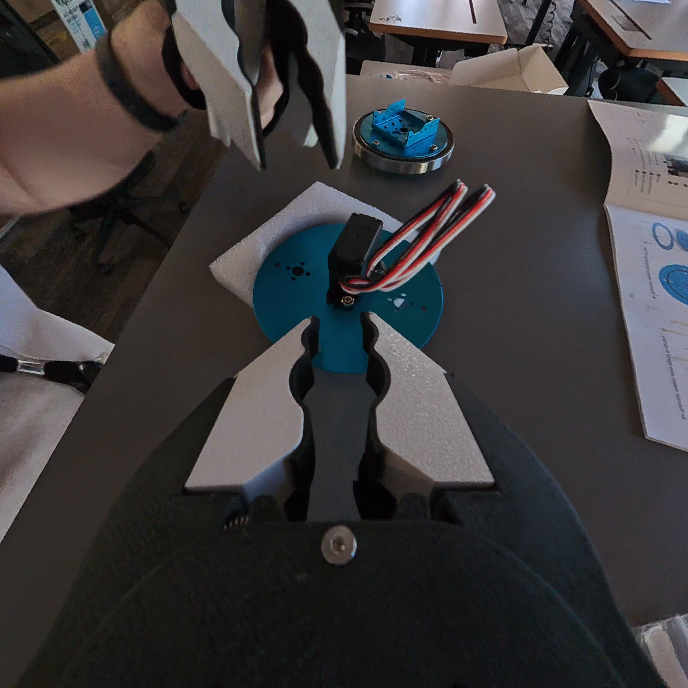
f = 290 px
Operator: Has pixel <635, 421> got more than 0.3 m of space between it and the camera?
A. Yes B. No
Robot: B
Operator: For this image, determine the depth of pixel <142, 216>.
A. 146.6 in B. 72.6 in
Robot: B
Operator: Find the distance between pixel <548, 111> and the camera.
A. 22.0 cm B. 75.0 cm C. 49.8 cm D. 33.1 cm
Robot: D
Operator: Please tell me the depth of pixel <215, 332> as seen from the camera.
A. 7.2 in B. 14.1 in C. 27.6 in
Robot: A
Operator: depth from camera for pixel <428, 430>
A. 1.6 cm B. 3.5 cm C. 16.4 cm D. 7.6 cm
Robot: D
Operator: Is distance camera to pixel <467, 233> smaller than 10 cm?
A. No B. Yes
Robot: A
